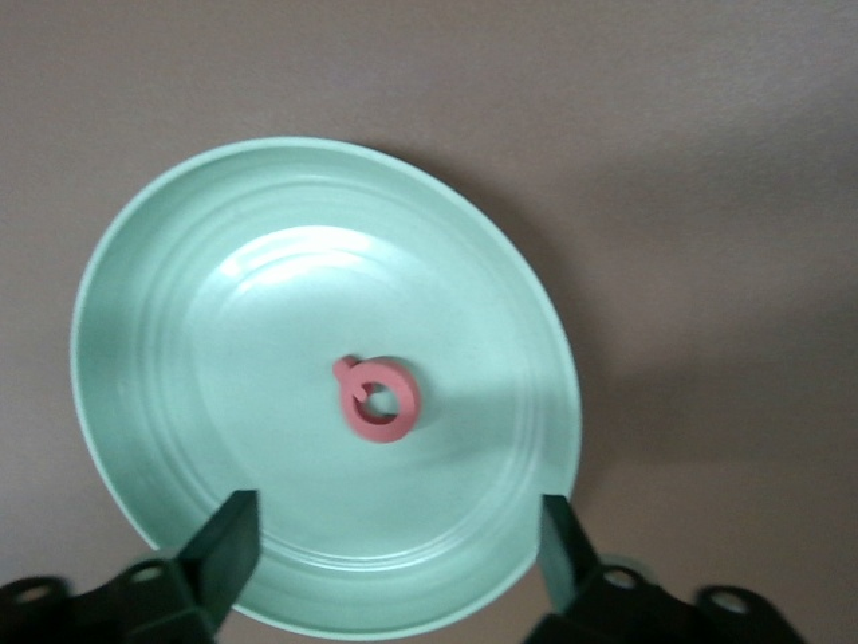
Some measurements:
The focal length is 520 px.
Pointing the fingers straight at the mint green plate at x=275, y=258 calls for a shift of 0.05 meters to the left and 0.09 meters up.
The along-axis distance from the fingertips to the mint green plate works out to 0.05 meters.
